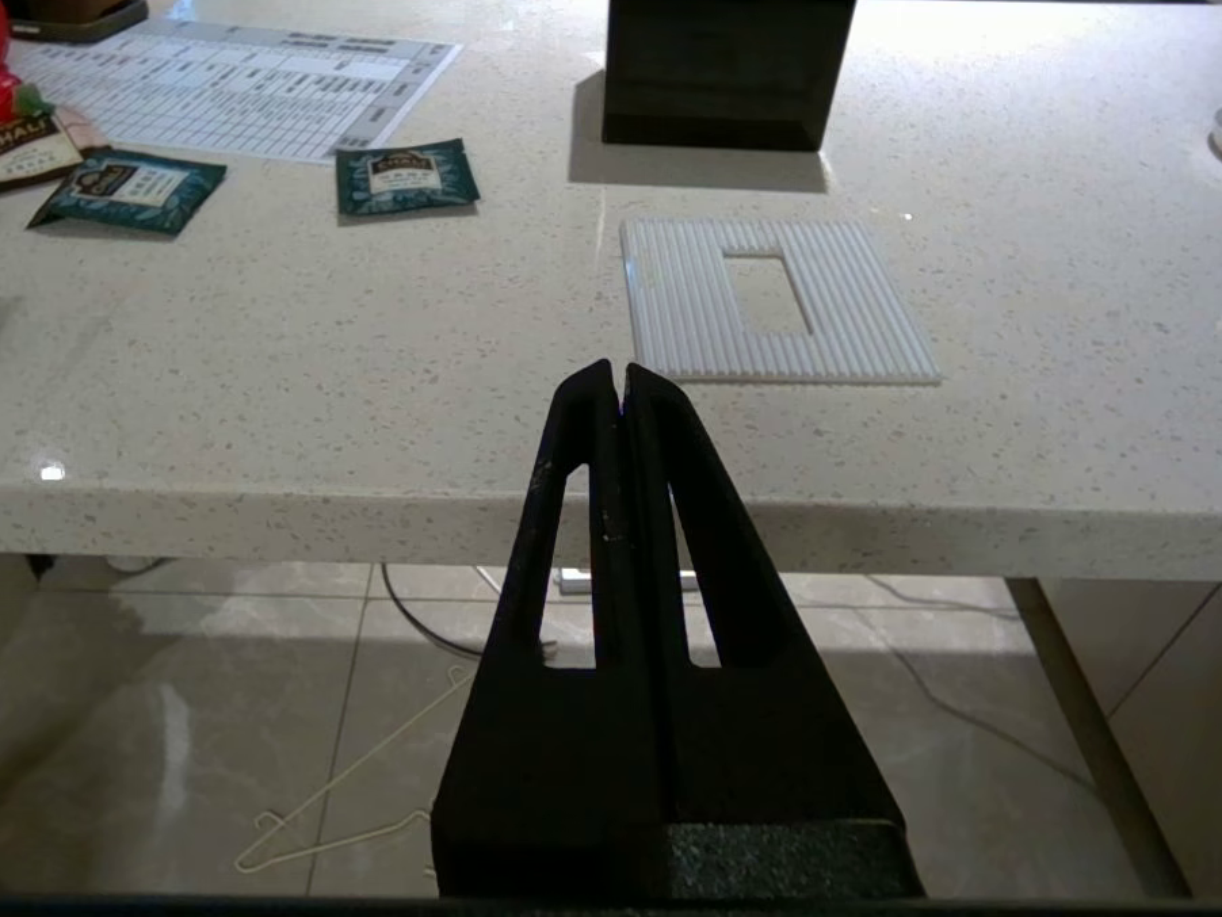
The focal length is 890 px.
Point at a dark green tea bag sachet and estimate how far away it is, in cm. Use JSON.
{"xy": [394, 180], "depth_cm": 48.6}
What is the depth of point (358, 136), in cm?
54.3
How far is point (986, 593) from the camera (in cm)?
134.4
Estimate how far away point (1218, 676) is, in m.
0.922
